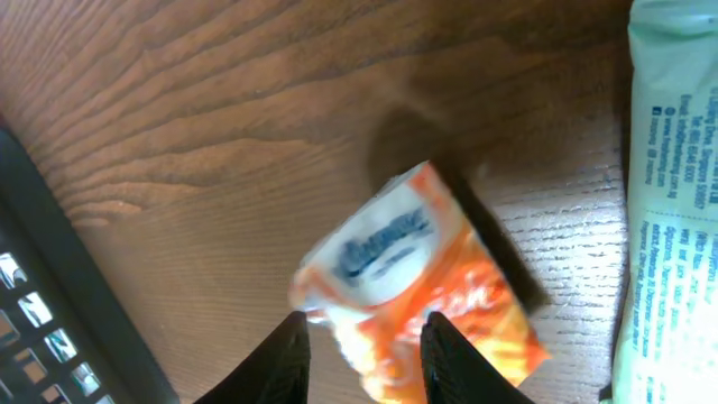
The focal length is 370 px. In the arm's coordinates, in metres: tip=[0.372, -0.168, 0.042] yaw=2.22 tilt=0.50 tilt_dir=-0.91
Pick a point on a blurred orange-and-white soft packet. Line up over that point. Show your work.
Blurred orange-and-white soft packet: at (417, 282)
Where the gripper would land: (387, 292)
Error right in the picture ≈ 0.007 m
Error up in the picture ≈ 0.003 m
Picture right, in the arm's axes = (cos(yaw), sin(yaw)) = (cos(2.22), sin(2.22)) = (-0.605, 0.797)
Picture up, in the arm's axes = (-sin(yaw), cos(yaw)) = (-0.797, -0.605)
Move = error right * picture right + error up * picture up = 0.007 * (-0.605, 0.797) + 0.003 * (-0.797, -0.605) = (-0.007, 0.004) m
Target = tip + move = (0.372, -0.168) + (-0.007, 0.004) = (0.365, -0.164) m
Length of the move = sqrt((-0.007)^2 + 0.004^2) = 0.008 m
Lined up to begin with (within 0.02 m)? 0.008 < 0.02, so yes
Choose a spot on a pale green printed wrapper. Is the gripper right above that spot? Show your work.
Pale green printed wrapper: at (673, 202)
Where the gripper would land: (387, 292)
Error right in the picture ≈ 0.058 m
Error up in the picture ≈ 0.040 m
Picture right, in the arm's axes = (cos(yaw), sin(yaw)) = (cos(2.22), sin(2.22)) = (-0.605, 0.797)
Picture up, in the arm's axes = (-sin(yaw), cos(yaw)) = (-0.797, -0.605)
Move = error right * picture right + error up * picture up = 0.058 * (-0.605, 0.797) + 0.040 * (-0.797, -0.605) = (-0.067, 0.022) m
Target = tip + move = (0.372, -0.168) + (-0.067, 0.022) = (0.305, -0.146) m
Length of the move = sqrt((-0.067)^2 + 0.022^2) = 0.071 m
Lined up (within 0.02 m)? 0.071 >= 0.02, so no
